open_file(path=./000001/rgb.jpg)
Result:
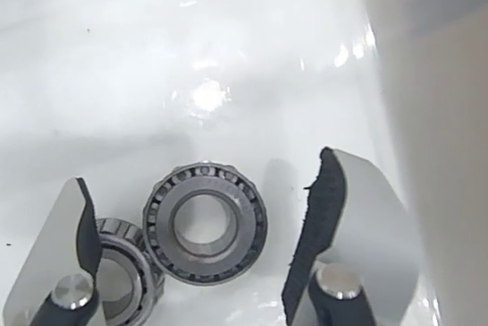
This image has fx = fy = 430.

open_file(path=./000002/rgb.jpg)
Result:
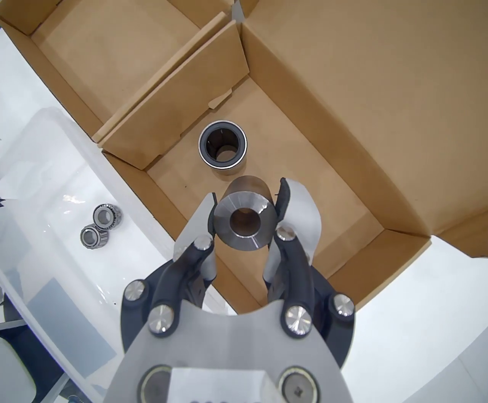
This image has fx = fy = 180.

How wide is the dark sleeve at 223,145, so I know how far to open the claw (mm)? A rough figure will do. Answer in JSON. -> {"answer_mm": 51}
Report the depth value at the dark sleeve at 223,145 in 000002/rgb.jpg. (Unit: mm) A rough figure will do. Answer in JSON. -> {"answer_mm": 228}
